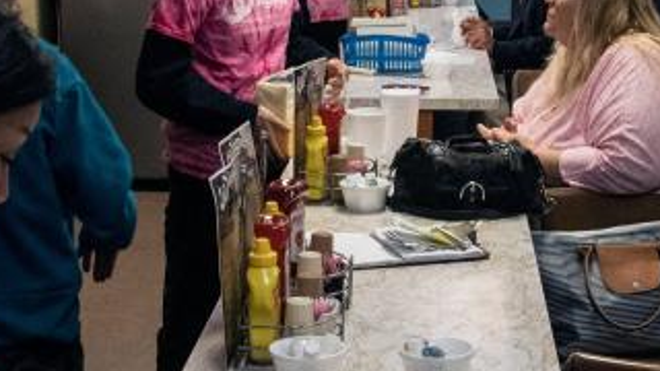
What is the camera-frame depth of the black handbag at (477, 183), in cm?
333.4
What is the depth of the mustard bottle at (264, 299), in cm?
240.4
